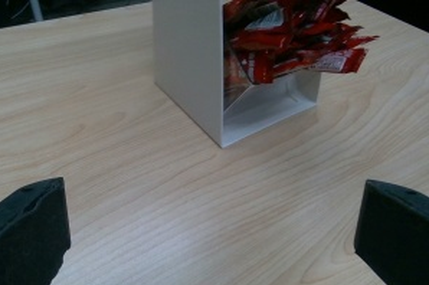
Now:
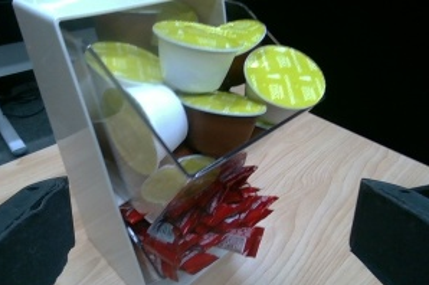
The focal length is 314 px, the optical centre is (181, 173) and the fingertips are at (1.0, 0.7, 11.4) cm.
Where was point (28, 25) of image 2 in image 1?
out of view
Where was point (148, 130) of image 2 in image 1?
out of view
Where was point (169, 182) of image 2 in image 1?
out of view
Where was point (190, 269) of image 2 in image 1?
[284, 72]
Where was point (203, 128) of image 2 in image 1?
out of view
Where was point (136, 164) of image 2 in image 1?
out of view
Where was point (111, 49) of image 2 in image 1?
out of view
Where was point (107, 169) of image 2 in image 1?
out of view
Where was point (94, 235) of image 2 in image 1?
[162, 80]
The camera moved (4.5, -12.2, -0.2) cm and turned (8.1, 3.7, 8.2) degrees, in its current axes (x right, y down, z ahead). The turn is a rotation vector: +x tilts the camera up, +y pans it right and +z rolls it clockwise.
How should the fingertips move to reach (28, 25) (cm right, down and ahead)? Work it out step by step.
In image 1: out of view, so can't triangulate
Depth by eye ~ 19.8 cm
Right of the camera ~ -9.8 cm
Down from the camera ~ -9.4 cm
Offset = (right, down, depth) - fingertips = (-9.8, -9.4, 19.8) - (1.0, 0.7, 11.4) = (-10.8, -10.1, 8.4) cm
Between the fingers? no
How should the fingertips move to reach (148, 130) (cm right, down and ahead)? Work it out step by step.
In image 1: out of view, so can't triangulate
Depth by eye ~ 15.2 cm
Right of the camera = (x - centre x) * depth / focal length = (148 - 181) * 15.2 / 314 = -1.6 cm
Down from the camera = (y - centre y) * depth / focal length = (130 - 173) * 15.2 / 314 = -2.1 cm
Offset = (right, down, depth) - fingertips = (-1.6, -2.1, 15.2) - (1.0, 0.7, 11.4) = (-2.6, -2.8, 3.8) cm
Between the fingers? no
